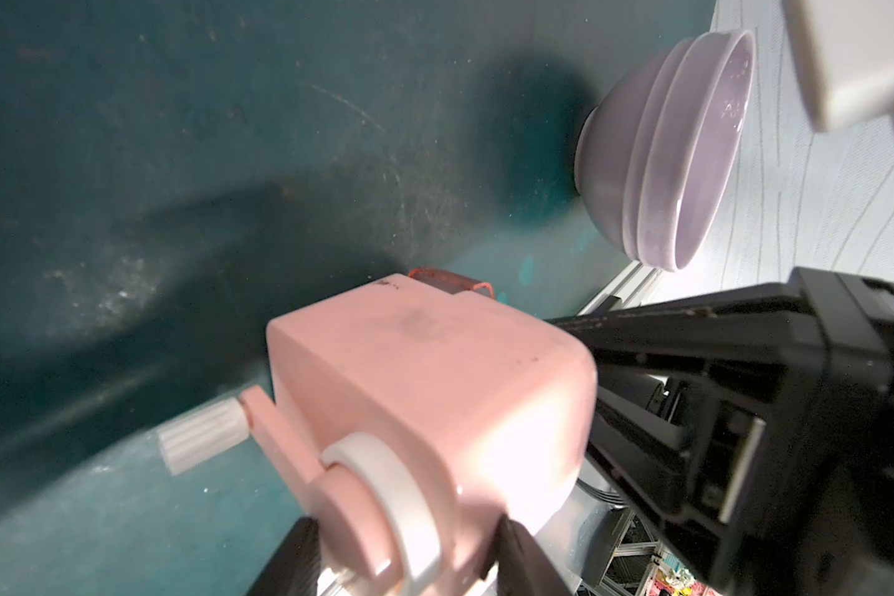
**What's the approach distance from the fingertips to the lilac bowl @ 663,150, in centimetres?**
14.7 centimetres

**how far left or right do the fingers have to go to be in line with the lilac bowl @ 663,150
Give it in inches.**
Right 4.8 inches

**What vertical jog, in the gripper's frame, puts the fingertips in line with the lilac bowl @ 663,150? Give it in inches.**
Up 2.4 inches

